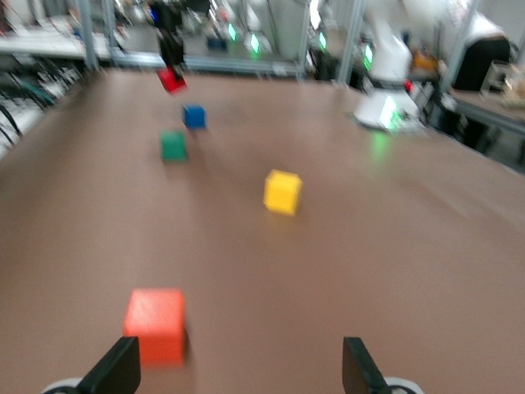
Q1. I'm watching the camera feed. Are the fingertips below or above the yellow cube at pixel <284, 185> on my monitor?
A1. below

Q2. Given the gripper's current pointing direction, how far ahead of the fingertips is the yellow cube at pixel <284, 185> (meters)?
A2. 0.430 m

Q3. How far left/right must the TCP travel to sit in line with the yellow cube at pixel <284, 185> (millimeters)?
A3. right by 43 mm

